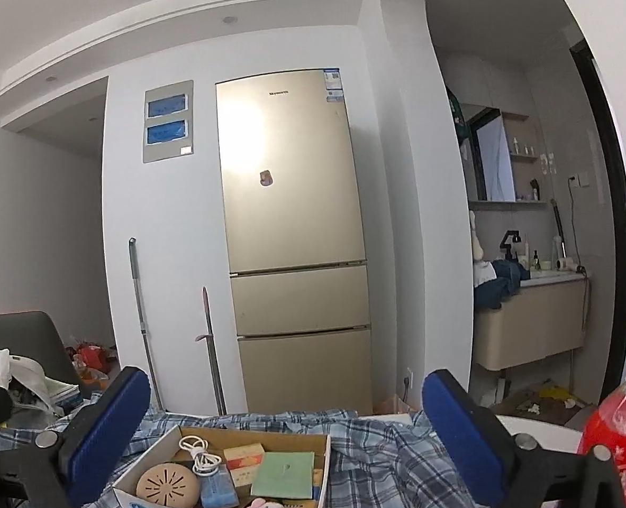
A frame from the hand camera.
the surface at 262,196 distance from viewpoint - 1.21 m
the surface at 182,229 depth value - 1.71 m
camera-to-surface at 369,332 distance - 1.22 m
camera depth of the surface at 159,183 - 1.71 m
the surface at 73,453/the surface at 516,106 closer to camera - the surface at 73,453
3D dist the surface at 262,196 to the surface at 516,106 - 1.85 m
range to the surface at 342,379 - 1.22 m
spatial distance the surface at 369,332 to the surface at 159,183 - 1.40 m
